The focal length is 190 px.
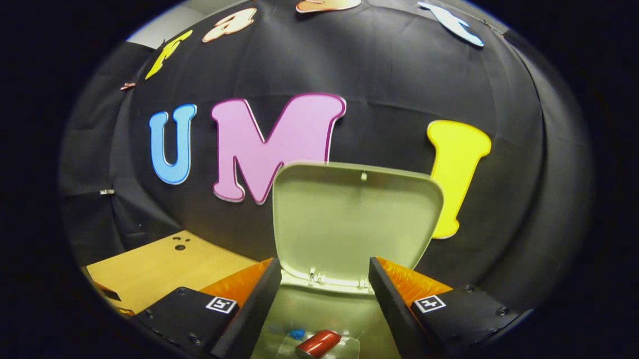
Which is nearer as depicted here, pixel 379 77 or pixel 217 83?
pixel 379 77

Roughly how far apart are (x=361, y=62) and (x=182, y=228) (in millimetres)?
1097

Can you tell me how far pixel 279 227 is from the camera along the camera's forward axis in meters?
0.207

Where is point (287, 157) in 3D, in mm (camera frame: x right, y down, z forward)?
(-71, -54, 386)

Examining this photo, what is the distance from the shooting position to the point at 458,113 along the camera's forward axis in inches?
10.33

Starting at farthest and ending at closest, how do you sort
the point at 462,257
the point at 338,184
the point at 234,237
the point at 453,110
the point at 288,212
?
the point at 234,237, the point at 462,257, the point at 453,110, the point at 288,212, the point at 338,184

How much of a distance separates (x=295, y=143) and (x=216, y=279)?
587 millimetres

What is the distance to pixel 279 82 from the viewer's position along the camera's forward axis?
1.143 ft

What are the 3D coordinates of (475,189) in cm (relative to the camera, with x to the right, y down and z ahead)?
(35.0, 2.2, 29.2)

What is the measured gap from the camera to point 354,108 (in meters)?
0.325

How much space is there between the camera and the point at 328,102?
0.333 m

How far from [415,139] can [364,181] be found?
0.218 meters

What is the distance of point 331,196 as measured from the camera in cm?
18.4

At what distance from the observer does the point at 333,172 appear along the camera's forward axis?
175 millimetres

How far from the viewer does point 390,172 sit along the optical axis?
0.523 feet

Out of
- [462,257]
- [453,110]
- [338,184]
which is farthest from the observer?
[462,257]

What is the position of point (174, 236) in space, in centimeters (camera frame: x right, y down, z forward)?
(-76.2, 32.7, 67.0)

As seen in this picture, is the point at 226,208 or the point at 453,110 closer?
the point at 453,110

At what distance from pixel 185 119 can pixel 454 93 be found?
0.723 m

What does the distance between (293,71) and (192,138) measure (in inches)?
14.58

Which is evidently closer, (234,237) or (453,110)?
(453,110)

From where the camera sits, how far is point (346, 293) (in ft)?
0.715

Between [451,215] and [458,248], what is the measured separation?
142 millimetres
